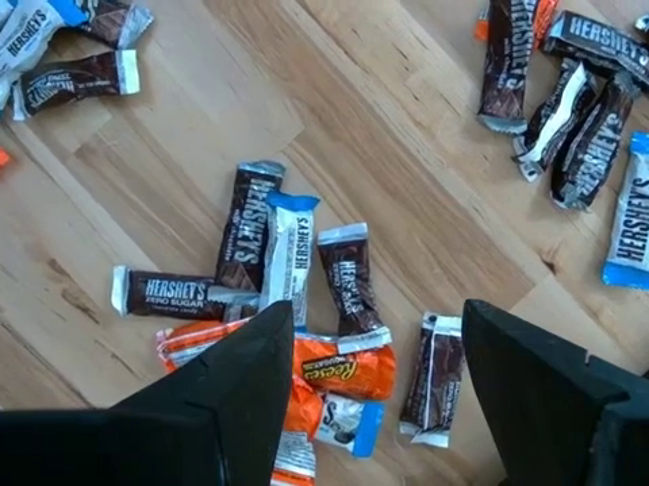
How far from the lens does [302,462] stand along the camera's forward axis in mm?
256

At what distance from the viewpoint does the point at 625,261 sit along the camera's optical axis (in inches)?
10.11

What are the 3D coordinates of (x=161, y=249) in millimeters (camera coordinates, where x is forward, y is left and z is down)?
(278, 101, 4)

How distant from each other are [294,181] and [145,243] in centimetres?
10.1

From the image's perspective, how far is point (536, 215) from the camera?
0.269 meters

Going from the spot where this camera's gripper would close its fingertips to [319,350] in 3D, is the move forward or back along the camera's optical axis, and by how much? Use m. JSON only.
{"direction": "forward", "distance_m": 0.147}

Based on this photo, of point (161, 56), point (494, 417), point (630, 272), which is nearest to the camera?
point (494, 417)

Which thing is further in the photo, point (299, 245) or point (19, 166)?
point (19, 166)

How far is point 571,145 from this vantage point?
0.258 meters

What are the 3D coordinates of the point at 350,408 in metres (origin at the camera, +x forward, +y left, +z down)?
(0.261, -0.016, 0.099)

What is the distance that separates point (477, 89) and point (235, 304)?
20.0 centimetres

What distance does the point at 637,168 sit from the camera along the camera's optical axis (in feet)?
0.847

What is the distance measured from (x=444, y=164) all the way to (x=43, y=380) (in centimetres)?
28.5

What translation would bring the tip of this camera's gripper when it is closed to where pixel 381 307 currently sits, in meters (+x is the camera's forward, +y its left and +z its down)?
(0.164, -0.021, 0.021)

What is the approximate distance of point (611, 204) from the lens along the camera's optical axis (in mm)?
267

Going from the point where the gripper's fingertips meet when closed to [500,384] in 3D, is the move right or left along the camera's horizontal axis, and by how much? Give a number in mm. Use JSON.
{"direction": "right", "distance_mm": 19}

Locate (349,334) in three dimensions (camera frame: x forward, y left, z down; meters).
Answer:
(0.261, -0.015, 0.054)

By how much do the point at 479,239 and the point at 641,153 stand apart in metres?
0.111

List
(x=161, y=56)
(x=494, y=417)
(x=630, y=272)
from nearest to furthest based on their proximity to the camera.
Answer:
1. (x=494, y=417)
2. (x=630, y=272)
3. (x=161, y=56)

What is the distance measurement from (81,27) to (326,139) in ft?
0.530

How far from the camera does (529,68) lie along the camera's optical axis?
0.878 ft

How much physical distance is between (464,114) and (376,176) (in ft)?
0.221

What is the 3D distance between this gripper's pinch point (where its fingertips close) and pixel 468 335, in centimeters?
2.0

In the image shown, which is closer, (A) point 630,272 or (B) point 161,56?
(A) point 630,272

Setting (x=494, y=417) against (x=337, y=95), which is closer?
(x=494, y=417)

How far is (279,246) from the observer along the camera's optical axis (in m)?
0.255

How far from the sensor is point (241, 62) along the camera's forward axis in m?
0.276
